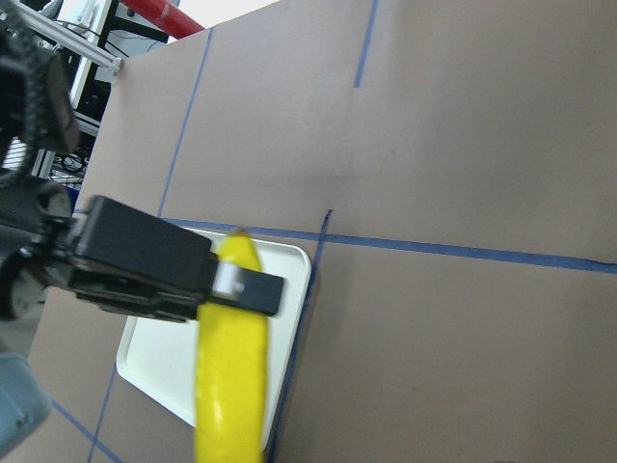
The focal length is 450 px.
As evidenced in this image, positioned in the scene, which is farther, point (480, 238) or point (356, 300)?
point (356, 300)

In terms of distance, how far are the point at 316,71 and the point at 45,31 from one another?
74.5 centimetres

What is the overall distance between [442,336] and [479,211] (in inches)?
5.01

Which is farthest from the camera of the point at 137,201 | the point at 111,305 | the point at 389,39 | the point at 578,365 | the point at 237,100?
the point at 137,201

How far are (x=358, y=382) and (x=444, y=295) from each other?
0.436ft

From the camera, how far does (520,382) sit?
37.7 centimetres

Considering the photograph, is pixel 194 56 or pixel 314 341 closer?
pixel 314 341

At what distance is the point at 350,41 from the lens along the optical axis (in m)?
0.62

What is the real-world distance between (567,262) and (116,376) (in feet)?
2.38

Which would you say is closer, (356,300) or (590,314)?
(590,314)

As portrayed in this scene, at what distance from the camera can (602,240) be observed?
366 millimetres

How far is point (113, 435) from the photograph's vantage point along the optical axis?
741 mm

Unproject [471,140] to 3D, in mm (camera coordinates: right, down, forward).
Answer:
(169, -93, 465)

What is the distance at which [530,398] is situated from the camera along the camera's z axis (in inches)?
14.55

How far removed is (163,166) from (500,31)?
0.64 m

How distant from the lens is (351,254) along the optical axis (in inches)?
20.73

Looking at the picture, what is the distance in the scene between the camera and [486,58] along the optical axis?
0.48 m

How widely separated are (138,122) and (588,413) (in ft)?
3.18

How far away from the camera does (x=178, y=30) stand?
108.5 centimetres

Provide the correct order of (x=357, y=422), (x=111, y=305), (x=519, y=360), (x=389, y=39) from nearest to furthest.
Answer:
(x=111, y=305), (x=519, y=360), (x=357, y=422), (x=389, y=39)

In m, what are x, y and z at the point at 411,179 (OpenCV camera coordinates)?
(0.114, -0.056, 0.500)

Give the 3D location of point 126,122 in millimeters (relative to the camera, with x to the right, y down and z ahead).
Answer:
(-428, -253, 1044)

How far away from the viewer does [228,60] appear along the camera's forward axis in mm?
823
